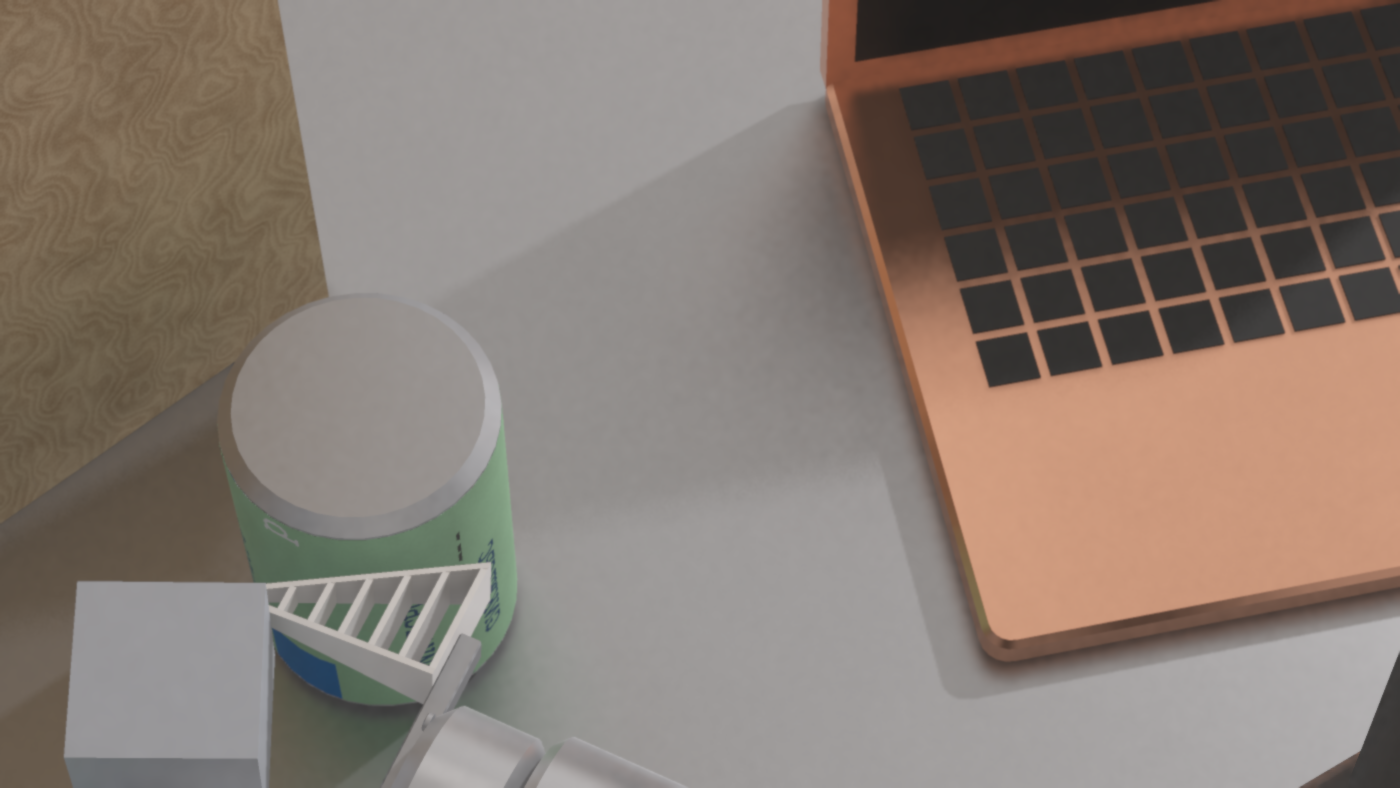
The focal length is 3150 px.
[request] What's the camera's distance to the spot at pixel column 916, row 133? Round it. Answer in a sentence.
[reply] The camera is separated from the spot at pixel column 916, row 133 by 0.98 meters.
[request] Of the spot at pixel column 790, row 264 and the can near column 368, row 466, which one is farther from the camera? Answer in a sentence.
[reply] Looking at the can near column 368, row 466 and the spot at pixel column 790, row 264, the one further back is the spot at pixel column 790, row 264.
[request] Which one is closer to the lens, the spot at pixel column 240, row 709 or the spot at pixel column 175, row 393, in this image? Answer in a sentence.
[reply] Depth-wise, of the spot at pixel column 240, row 709 and the spot at pixel column 175, row 393, the nearer is the spot at pixel column 240, row 709.
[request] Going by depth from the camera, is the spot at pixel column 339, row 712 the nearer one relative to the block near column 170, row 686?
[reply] No.
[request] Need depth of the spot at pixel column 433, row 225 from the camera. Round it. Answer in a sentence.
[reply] The spot at pixel column 433, row 225 lies at roughly 0.98 meters from the camera.
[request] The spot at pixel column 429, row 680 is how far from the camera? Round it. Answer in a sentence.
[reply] In this image, the depth of the spot at pixel column 429, row 680 is roughly 0.77 meters.
